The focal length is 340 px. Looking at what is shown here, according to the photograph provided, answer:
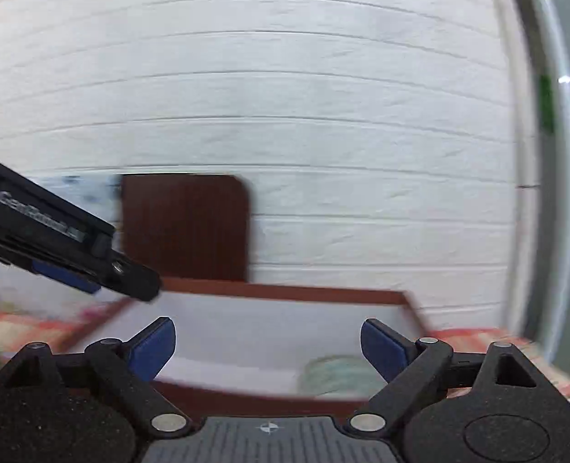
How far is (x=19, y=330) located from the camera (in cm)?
42.0

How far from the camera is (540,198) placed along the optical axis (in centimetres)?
47.4

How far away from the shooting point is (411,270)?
0.498 m

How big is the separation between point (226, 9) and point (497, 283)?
0.638 m

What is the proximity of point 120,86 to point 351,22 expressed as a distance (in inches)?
14.78

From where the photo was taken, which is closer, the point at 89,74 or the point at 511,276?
the point at 89,74

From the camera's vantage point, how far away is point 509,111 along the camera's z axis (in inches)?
18.64

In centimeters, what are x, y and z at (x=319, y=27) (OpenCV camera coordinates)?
(5.6, -31.5, 45.3)

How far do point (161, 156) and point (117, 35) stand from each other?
0.772ft

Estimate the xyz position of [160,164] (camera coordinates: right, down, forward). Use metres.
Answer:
(-0.183, -0.100, 0.468)

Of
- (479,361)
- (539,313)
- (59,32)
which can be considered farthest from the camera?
(539,313)

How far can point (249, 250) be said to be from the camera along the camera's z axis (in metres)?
0.467

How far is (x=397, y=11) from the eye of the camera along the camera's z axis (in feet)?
1.482

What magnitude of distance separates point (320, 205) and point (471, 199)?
0.827 ft

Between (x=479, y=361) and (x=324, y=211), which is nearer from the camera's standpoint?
(x=479, y=361)

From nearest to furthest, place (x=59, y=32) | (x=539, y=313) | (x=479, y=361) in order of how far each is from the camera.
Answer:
(x=479, y=361)
(x=59, y=32)
(x=539, y=313)

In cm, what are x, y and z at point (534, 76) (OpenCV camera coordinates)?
(45.9, -28.7, 44.7)

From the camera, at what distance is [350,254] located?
1.615ft

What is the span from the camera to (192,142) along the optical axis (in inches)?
18.38

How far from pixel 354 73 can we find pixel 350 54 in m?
0.033

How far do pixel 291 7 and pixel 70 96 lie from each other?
386 millimetres

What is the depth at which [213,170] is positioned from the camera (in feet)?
1.550

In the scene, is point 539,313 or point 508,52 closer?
point 508,52
